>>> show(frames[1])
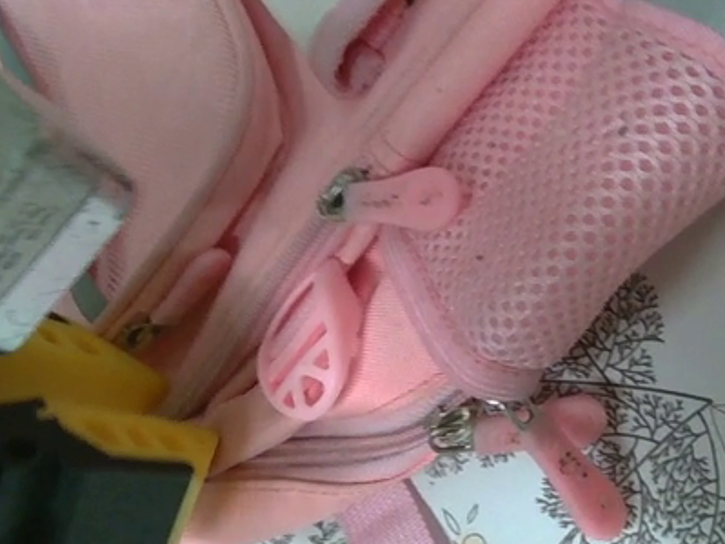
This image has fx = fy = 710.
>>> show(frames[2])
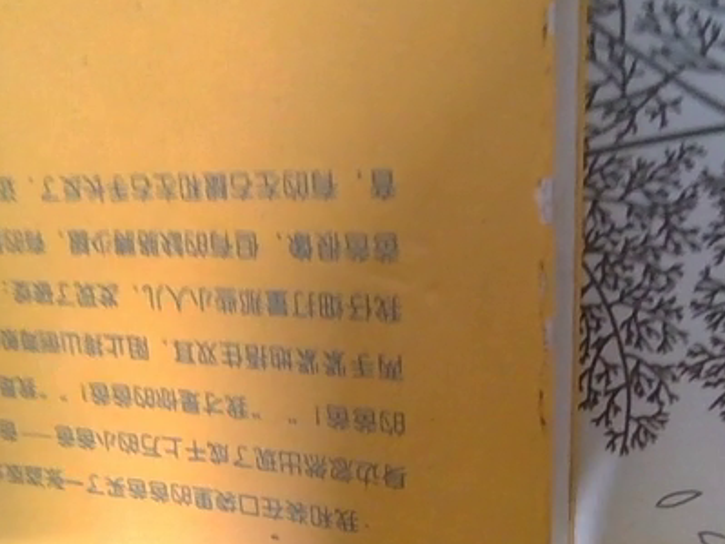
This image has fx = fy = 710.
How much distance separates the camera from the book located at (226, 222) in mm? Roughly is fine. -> Roughly 90mm from the viewpoint.
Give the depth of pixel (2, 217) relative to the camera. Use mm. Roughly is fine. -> That's 105mm.
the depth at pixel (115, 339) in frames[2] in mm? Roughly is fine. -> Pixel (115, 339) in frames[2] sits about 101mm away.
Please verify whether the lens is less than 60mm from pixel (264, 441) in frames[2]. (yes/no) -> no
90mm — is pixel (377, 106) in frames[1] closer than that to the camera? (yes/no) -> no
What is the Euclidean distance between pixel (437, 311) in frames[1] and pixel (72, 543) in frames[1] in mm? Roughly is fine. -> Approximately 91mm.
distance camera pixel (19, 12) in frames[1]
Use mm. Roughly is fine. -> Close to 315mm.
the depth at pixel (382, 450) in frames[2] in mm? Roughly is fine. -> I'd say 86mm.
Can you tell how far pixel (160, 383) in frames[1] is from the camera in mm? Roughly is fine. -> 216mm.
